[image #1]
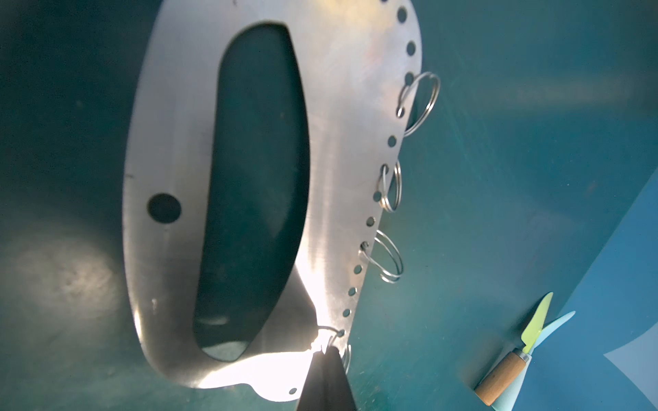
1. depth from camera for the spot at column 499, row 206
167 millimetres.
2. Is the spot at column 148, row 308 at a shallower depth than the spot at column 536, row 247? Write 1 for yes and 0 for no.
1
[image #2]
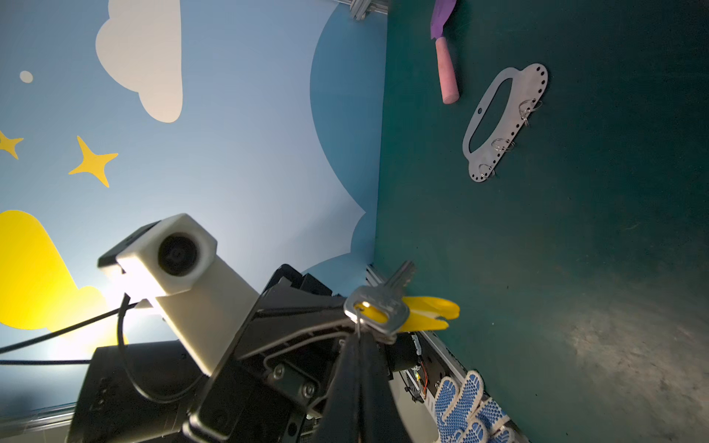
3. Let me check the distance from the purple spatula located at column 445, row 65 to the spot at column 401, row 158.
225 millimetres.
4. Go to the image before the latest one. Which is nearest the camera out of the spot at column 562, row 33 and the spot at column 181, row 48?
The spot at column 181, row 48.
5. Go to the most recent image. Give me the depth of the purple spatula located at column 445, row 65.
404 millimetres.
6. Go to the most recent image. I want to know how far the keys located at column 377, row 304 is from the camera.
105 millimetres.
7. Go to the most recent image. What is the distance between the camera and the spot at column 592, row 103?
235 millimetres.
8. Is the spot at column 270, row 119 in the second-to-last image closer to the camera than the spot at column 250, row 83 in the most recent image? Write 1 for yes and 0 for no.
1
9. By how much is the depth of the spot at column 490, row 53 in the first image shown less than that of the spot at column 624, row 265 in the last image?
106 millimetres.
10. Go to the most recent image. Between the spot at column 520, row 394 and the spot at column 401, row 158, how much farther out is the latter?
294 millimetres.
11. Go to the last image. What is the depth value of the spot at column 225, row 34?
605 millimetres.
